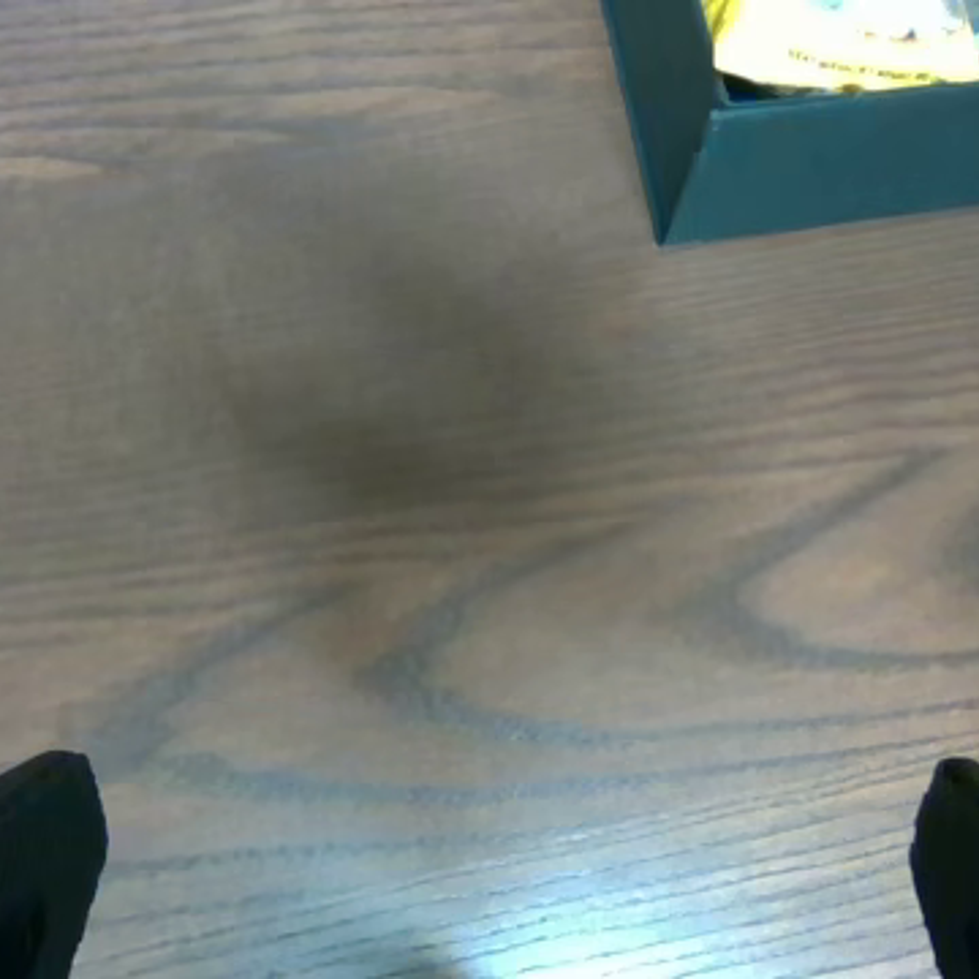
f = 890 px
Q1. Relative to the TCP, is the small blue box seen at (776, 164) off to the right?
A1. Yes.

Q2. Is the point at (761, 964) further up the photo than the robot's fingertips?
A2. No.

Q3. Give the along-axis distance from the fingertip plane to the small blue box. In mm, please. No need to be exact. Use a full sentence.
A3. Depth-wise, along the approach, the small blue box lies in front of the fingers by 240 mm.

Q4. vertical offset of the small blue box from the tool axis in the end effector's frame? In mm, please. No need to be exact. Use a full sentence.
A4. Aligning the fingers with the small blue box, as seen in the wrist camera, takes a vertical move of 41 mm up.

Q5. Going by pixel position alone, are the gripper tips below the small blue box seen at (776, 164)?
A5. Yes.

